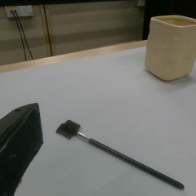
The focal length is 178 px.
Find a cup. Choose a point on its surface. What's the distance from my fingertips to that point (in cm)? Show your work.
Where the fingertips would meet: pixel (121, 109), depth ≈ 11.4 cm
Cup: pixel (174, 46), depth ≈ 31.0 cm
Forward = object depth - fingertip depth = 31.0 - 11.4 = 19.6 cm
Right of the fingertips ≈ 10.9 cm
Down from the fingertips ≈ -9.7 cm
Total distance = sqrt(forward^2 + right^2 + down^2) = sqrt(19.6^2 + 10.9^2 + (-9.7)^2) = 24.4 cm
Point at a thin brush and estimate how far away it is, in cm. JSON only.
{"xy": [117, 154], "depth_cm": 20.9}
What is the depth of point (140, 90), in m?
0.33
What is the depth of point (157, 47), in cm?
33.7
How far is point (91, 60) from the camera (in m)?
0.44
